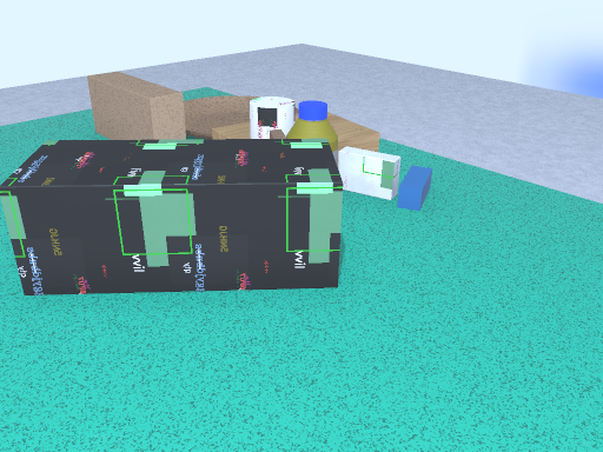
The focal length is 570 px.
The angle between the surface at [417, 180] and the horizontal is 1 degree.
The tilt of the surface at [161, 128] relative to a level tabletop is 90 degrees.
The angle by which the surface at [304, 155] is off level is 0 degrees.
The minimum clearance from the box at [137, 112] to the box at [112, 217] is 0.20 m.
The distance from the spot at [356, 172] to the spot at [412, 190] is 0.07 m.
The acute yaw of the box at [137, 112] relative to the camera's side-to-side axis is 46 degrees.
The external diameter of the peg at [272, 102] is 0.05 m.
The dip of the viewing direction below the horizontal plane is 27 degrees.
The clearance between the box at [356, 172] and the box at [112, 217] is 0.10 m.
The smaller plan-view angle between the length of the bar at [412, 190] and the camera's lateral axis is 69 degrees.
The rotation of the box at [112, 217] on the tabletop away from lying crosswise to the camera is 4 degrees.
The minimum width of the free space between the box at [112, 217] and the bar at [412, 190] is 0.10 m.
